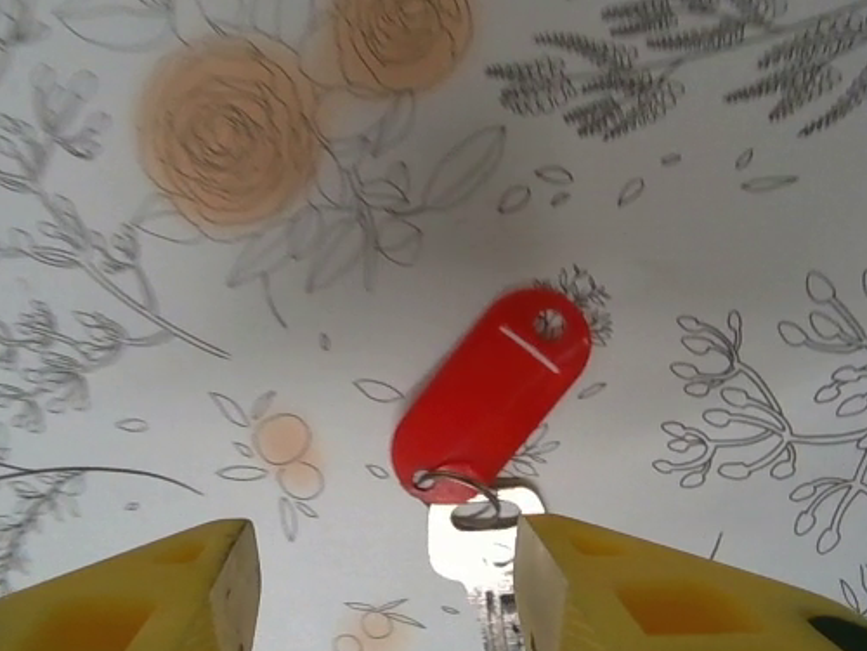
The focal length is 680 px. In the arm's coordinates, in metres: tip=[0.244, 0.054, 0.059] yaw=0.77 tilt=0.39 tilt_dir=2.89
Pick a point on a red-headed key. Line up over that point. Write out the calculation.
Red-headed key: at (493, 389)
Where the gripper would land: (429, 440)
Offset right in the image ≈ 0.013 m
Offset up in the image ≈ 0.011 m
Image right, in the arm's axes = (cos(yaw), sin(yaw)) = (cos(0.77), sin(0.77)) = (0.718, 0.696)
Image up, in the arm's axes = (-sin(yaw), cos(yaw)) = (-0.696, 0.718)
Move = offset right × image right + offset up × image up = 0.013 × (0.718, 0.696) + 0.011 × (-0.696, 0.718) = (0.002, 0.017) m
New position = tip + move = (0.244, 0.054) + (0.002, 0.017) = (0.246, 0.071) m
Distance to move = √(0.002² + 0.017²) = 0.017 m
Lined up to begin with (within 0.02 m)? 0.017 < 0.02, so yes
